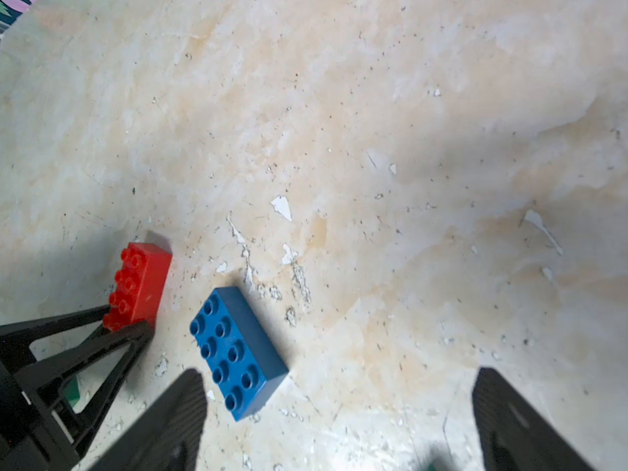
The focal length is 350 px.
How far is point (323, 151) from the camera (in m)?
0.217
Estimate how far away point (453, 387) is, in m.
0.156
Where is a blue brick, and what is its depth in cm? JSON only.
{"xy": [248, 368], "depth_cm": 19.2}
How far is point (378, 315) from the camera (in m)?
0.180
